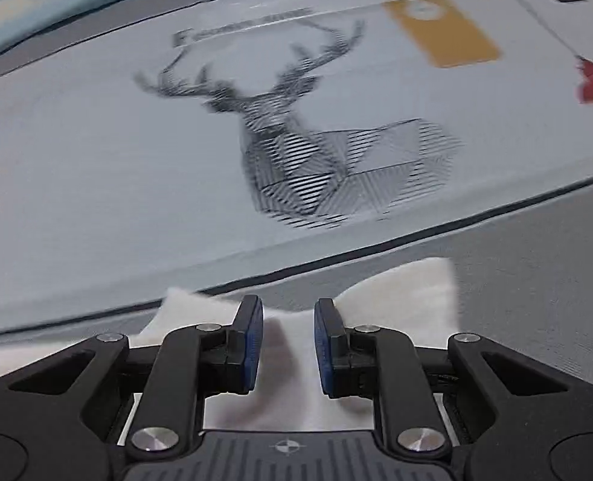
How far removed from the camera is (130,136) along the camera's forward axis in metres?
0.290

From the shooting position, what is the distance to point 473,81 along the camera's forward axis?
279 millimetres

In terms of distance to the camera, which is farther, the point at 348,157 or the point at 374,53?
the point at 374,53

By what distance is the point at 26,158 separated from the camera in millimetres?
296

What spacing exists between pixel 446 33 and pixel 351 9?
0.088 meters

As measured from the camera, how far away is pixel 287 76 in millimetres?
305

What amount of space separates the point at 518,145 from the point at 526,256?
3.08 inches

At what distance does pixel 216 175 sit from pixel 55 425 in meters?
0.210

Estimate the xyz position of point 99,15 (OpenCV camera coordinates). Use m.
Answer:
(-0.223, -0.250, 0.430)

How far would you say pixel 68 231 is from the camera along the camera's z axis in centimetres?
24.7

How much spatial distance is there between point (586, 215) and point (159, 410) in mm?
229

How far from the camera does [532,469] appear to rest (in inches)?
1.95

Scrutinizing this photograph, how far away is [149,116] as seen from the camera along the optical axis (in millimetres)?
301

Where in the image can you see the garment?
(407, 290)

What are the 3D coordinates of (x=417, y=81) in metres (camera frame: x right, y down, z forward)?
(0.082, -0.107, 0.285)

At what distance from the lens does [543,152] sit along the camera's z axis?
23.6 cm

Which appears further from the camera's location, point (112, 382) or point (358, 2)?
point (358, 2)
